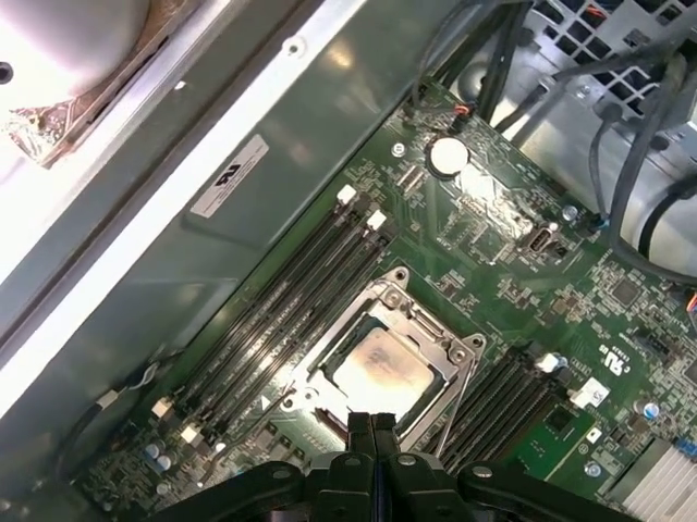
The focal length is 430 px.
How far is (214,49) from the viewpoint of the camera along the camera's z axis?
0.299 feet

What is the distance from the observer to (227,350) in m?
0.238

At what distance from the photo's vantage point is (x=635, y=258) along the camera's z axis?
0.745ft

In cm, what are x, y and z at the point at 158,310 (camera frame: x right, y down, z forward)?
(-7.3, 1.7, 16.7)

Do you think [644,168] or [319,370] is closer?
[319,370]

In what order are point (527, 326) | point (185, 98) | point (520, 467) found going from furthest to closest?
1. point (527, 326)
2. point (520, 467)
3. point (185, 98)

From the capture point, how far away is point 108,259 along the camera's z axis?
0.092m

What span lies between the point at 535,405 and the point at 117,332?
0.676 ft

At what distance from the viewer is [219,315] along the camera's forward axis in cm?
23.9

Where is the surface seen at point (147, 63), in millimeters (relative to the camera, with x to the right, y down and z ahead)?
(-124, -127, 268)

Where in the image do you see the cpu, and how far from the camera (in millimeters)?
(379,364), 229 millimeters

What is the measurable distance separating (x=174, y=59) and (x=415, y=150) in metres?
0.163

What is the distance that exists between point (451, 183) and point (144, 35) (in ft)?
0.670

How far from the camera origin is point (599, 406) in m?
0.234

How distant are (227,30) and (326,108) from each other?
0.066 metres

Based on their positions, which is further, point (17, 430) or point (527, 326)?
point (527, 326)

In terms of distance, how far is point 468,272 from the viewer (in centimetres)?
23.7

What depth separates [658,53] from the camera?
198 millimetres
